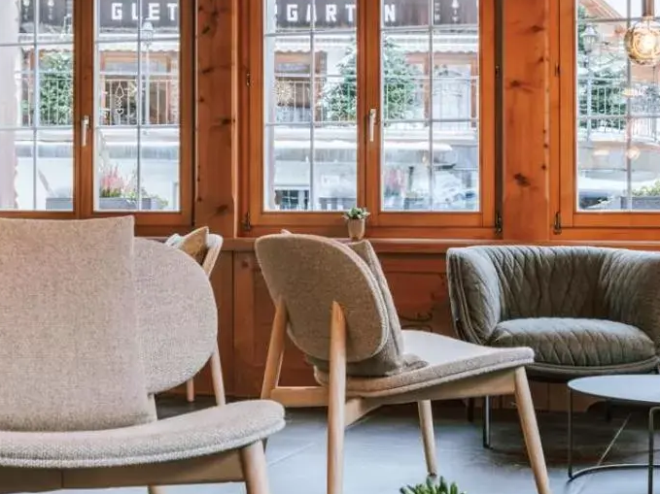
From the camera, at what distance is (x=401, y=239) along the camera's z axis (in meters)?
5.85

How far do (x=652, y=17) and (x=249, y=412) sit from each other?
4.11 meters

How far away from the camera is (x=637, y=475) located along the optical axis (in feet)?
13.5

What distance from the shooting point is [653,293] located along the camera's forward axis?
493 centimetres

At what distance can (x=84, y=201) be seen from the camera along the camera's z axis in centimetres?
642

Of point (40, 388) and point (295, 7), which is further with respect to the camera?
point (295, 7)

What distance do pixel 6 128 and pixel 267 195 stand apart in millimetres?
1649

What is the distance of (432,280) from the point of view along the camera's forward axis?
580cm

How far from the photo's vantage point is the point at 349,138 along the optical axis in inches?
240

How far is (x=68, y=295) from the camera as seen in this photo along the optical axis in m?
2.44

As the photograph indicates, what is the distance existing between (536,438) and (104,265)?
1.55 metres

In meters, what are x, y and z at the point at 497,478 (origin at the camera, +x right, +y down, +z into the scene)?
(0.59, 0.82, 4.06)

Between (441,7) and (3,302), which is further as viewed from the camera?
(441,7)

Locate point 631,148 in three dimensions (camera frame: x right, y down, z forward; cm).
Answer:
(150, -49, 577)

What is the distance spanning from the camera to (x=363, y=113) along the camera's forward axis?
6049 mm

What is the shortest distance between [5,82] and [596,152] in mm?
3355

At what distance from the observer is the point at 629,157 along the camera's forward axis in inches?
227

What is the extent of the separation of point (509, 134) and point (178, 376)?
3.52 m

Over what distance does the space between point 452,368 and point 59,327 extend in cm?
128

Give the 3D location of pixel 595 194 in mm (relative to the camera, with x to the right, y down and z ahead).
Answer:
(1334, -265, 5816)
